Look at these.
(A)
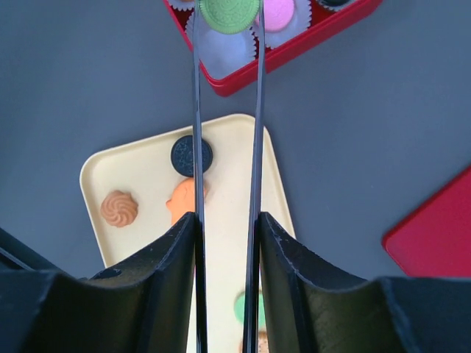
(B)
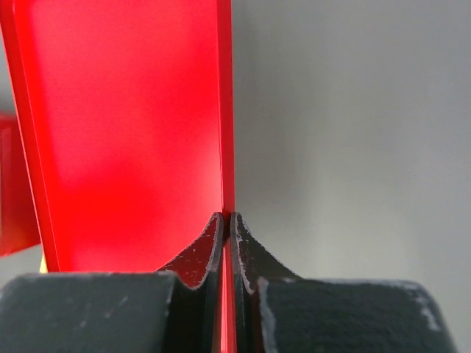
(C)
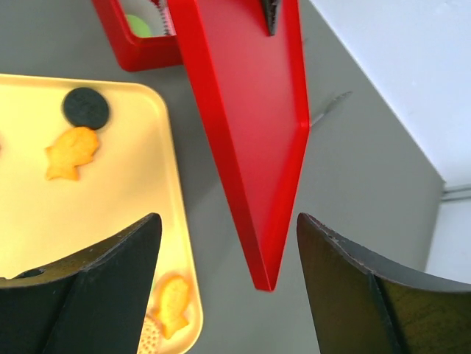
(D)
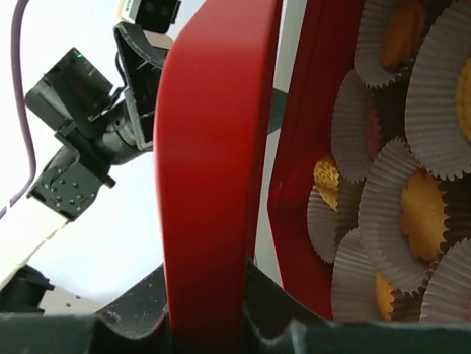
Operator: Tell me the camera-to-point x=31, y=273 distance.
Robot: Depth: 21.3 inches.
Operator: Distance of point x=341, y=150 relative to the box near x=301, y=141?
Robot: My estimate is 1.5 inches.
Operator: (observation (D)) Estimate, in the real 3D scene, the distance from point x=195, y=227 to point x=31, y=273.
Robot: It's about 22.4 inches.
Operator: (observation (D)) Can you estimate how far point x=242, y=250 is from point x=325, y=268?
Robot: ~9.3 inches
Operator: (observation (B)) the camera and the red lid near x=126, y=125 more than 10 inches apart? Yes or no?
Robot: No.
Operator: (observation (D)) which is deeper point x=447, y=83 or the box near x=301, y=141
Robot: That's the box near x=301, y=141.
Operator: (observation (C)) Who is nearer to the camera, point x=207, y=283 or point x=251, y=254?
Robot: Going with point x=251, y=254.
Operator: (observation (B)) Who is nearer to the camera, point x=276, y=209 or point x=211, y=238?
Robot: Point x=211, y=238 is nearer the lens.
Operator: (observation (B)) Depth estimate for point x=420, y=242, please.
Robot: I'd say 10.3 inches.
